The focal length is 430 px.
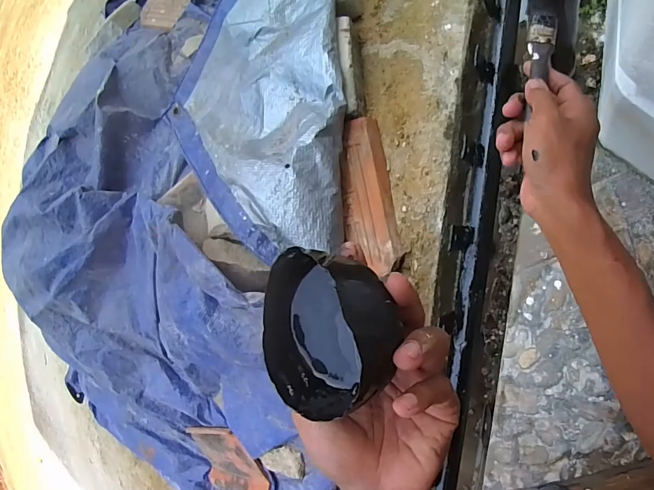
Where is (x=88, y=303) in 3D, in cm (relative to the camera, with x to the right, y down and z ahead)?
(-53.0, 10.2, 82.5)

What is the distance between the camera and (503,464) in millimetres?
560

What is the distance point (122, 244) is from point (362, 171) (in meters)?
0.501

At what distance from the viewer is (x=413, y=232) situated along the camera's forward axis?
0.663 m

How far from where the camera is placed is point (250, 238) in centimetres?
66.4

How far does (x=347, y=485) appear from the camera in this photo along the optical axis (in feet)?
0.770

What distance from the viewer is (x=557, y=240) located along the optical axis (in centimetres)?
27.9

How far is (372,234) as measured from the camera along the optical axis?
670mm

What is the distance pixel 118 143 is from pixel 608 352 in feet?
2.927

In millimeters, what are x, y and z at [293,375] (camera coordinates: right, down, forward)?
(-23, 77, 251)

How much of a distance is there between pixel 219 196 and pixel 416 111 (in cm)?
34.5

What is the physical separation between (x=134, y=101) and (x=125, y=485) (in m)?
1.483

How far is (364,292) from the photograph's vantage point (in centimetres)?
21.1

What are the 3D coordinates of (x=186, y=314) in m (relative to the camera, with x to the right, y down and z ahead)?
(-0.248, 0.109, 0.710)

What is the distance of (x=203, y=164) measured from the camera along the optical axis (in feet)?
2.441

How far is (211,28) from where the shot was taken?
2.573ft
